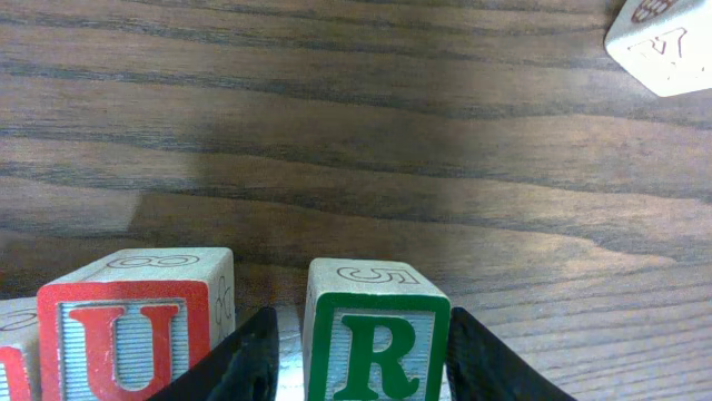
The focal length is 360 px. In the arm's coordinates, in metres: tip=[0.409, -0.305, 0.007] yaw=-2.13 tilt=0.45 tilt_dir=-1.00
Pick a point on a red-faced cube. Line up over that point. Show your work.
Red-faced cube: pixel (18, 310)
Spot straight below the gripper: (354, 328)
Error right in the image ~ -0.078 m
Error up in the image ~ 0.008 m
Image right, in the arm's axes = (cos(yaw), sin(yaw)) = (cos(-2.13), sin(-2.13)) = (-0.531, -0.848)
Image up, in the arm's axes = (-sin(yaw), cos(yaw)) = (0.848, -0.531)
Move = error right * image right + error up * image up = -0.078 * (-0.531, -0.848) + 0.008 * (0.848, -0.531) = (0.048, 0.062) m
New position = tip + move = (0.409, -0.305) + (0.048, 0.062) = (0.457, -0.243) m
Length of the move = sqrt(0.048**2 + 0.062**2) = 0.078 m
Already lined up (within 0.02 m)? 0.078 >= 0.02, so no
